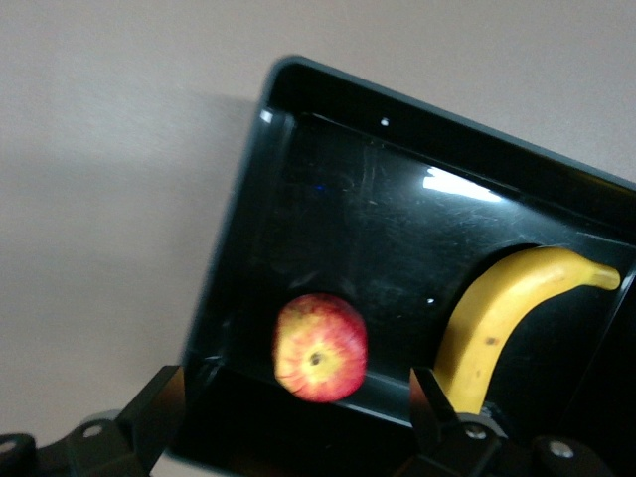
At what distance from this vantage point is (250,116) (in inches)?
11.48

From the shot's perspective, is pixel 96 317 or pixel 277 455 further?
pixel 96 317

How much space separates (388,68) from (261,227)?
153mm

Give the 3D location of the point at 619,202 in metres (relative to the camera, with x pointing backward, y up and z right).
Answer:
(-0.235, 0.025, 0.184)

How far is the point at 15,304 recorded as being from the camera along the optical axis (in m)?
0.317

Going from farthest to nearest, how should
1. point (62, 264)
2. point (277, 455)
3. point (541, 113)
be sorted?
point (62, 264), point (541, 113), point (277, 455)

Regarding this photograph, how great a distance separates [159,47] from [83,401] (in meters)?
0.300

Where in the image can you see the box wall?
[238,228]

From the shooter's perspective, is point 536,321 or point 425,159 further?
point 536,321

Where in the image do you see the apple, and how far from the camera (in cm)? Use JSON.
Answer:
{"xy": [320, 346], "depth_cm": 25.5}

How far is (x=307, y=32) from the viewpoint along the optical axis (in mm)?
281

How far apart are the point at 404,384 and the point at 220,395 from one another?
15.3 centimetres

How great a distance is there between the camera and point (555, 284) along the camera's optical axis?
0.906ft

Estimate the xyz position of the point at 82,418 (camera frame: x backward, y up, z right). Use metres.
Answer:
(-0.334, -0.154, -0.209)

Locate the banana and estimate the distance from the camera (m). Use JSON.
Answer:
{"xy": [497, 317], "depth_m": 0.276}

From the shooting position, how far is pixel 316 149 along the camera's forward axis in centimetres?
29.4

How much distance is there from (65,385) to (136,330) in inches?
3.27

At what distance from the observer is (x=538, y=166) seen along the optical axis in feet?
0.725

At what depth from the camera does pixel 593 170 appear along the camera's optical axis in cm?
20.0

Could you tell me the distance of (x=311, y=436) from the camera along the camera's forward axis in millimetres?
292
